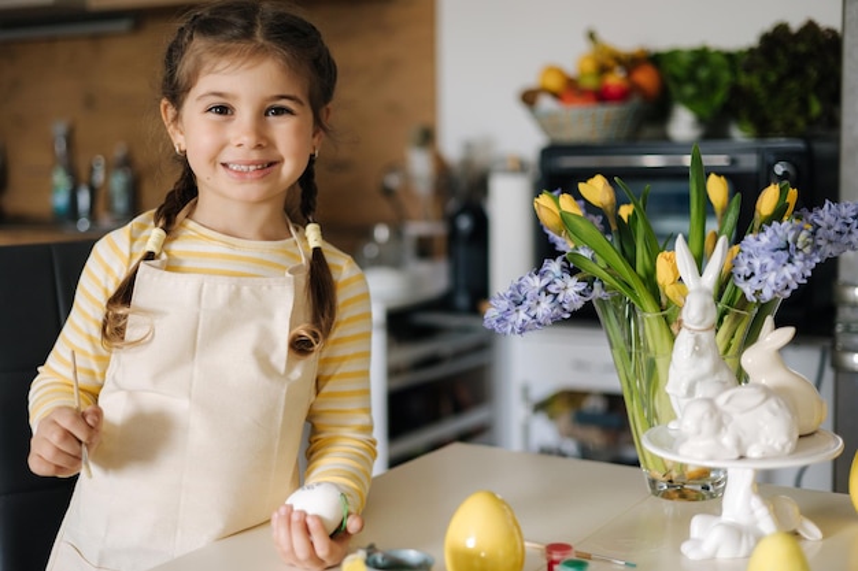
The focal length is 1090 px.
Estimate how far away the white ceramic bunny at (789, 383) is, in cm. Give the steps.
Endpoints: (765, 319), (814, 432)
Actual span ≈ 11.5 cm
Apparent span = √((814 - 765)² + (432 - 319)²) = 123 px
Distance from the camera = focal length × actual span / apparent span = 1090 × 11.5 / 123 = 101.9 cm
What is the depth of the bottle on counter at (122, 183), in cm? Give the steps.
Endpoints: (122, 143), (122, 222)
Actual span ≈ 27.7 cm
Apparent span = 222 - 143 = 79 px
Distance from the camera = focal length × actual span / apparent span = 1090 × 27.7 / 79 = 382.2 cm
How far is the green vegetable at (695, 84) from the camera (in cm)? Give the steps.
Endpoints: (656, 61), (733, 61)
Actual span ≈ 18.4 cm
Apparent span = 733 - 656 = 77 px
Distance from the camera = focal length × actual span / apparent span = 1090 × 18.4 / 77 = 260.5 cm
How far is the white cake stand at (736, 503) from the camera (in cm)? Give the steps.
Endpoints: (642, 441), (843, 446)
Actual span ≈ 18.6 cm
Apparent span = √((843 - 642)² + (446 - 441)²) = 201 px
Distance from the camera = focal length × actual span / apparent span = 1090 × 18.6 / 201 = 100.9 cm
